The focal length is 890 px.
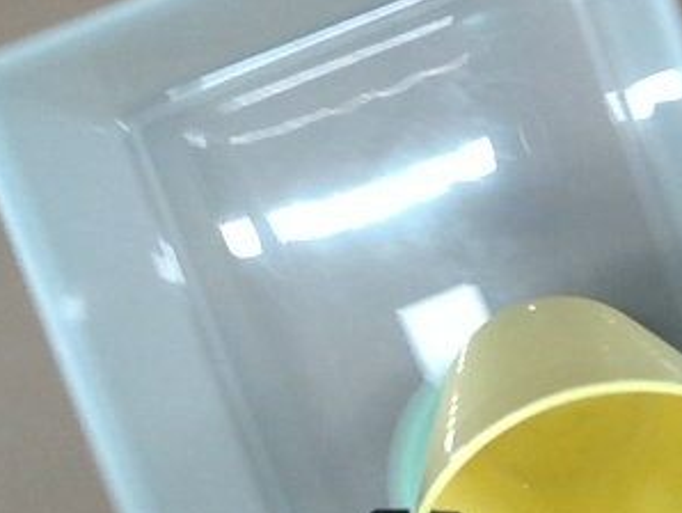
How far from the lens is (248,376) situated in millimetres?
420

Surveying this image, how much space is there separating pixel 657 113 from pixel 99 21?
0.717 feet

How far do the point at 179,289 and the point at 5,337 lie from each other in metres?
0.090

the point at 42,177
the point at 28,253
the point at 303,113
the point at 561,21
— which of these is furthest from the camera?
the point at 303,113

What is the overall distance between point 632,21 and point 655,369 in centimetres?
21.8

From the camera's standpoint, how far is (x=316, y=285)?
1.346 ft

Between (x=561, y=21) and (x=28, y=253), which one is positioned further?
(x=561, y=21)

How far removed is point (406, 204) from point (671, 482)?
0.208 metres

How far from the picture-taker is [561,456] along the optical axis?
25.4 centimetres

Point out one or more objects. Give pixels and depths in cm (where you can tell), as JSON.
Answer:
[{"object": "cup", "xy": [648, 509], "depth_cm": 21.6}, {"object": "clear bin", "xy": [72, 182]}]

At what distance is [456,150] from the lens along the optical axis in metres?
0.393

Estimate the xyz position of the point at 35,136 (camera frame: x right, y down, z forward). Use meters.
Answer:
(-0.115, -0.046, 0.357)

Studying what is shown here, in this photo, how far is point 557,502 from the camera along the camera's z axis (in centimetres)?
24.4

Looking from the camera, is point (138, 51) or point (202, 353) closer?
point (138, 51)

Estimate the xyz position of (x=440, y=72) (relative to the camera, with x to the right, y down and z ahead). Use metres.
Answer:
(0.045, -0.082, 0.392)

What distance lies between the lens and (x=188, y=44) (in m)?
0.370

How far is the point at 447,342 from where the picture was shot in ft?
1.310

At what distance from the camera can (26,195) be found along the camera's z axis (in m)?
0.341
